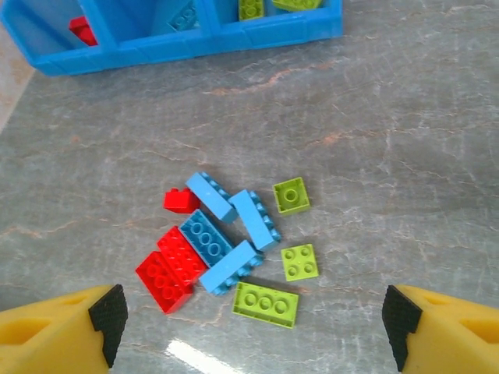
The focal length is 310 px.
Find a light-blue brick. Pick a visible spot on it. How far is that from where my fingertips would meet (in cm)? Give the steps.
Where the fingertips would meet: at (253, 299), depth: about 9.3 cm
Light-blue brick: at (201, 183), depth: about 34.3 cm
Ahead = object depth - fingertip depth = 34.3 - 9.3 = 25.0 cm
Right of the fingertips: about -5.8 cm
Down from the fingertips: about -3.6 cm
Straight-line distance = sqrt(ahead^2 + right^2 + down^2) = sqrt(25.0^2 + (-5.8)^2 + (-3.6)^2) = 25.9 cm
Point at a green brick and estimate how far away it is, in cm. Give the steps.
Position in the image: (266, 304)
Edge pixels: (235, 297), (295, 311)
Span in the image = sqrt((295 - 235)^2 + (311 - 297)^2) = 62 px
Real span: about 6.4 cm
Depth = focal length * real span / span in the image = 310 * 6.4 / 62 = 32.0 cm
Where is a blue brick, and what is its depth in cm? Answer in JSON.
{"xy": [253, 214], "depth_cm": 31.4}
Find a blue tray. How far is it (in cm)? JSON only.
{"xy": [136, 31], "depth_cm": 44.8}
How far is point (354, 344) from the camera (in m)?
0.282
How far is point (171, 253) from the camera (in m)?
0.342
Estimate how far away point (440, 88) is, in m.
0.328
